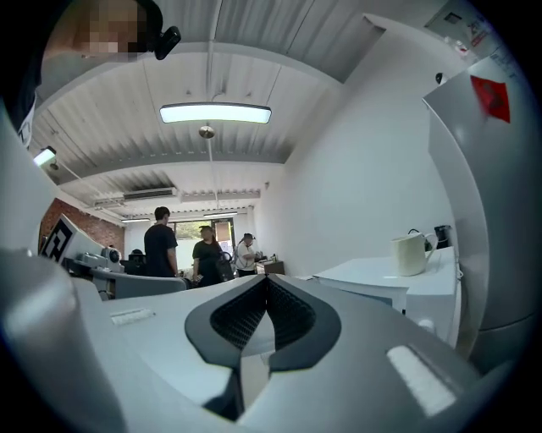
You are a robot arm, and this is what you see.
1. What's the depth of point (326, 189) in this frame? Use metres.
1.54 meters
2. How far is point (348, 276) from me, looking through this camera? Use metres.
0.34 meters
3. How far does point (269, 176) lie from the point of view of this shot? Use metres.
3.29 meters
4. Check whether the distance from the camera to point (339, 239) is below 2 meters. Answer yes or no.
Yes
5. Measure point (223, 127) to point (269, 176), straight line. Use metres.
1.83 meters
6. Point (167, 139) — depth? Use metres.
1.50 meters
7. Depth to point (223, 127), please. Use metres.
1.62 meters
8. Could you estimate how far point (290, 122) is from the camera? Use metres.
1.73 meters
